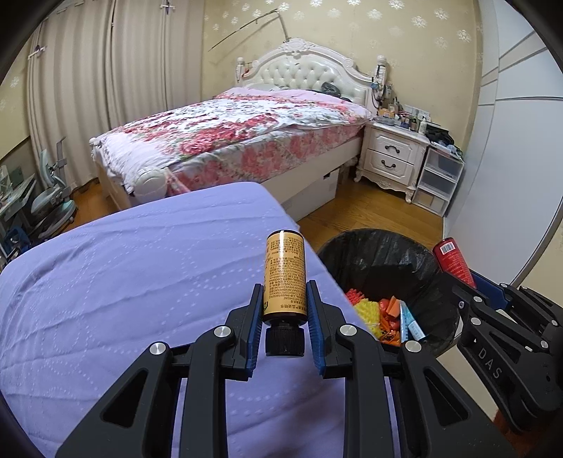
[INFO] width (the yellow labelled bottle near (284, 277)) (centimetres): 2.1
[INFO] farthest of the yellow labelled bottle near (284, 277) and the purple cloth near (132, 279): purple cloth
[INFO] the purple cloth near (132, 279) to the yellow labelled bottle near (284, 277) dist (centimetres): 20.6
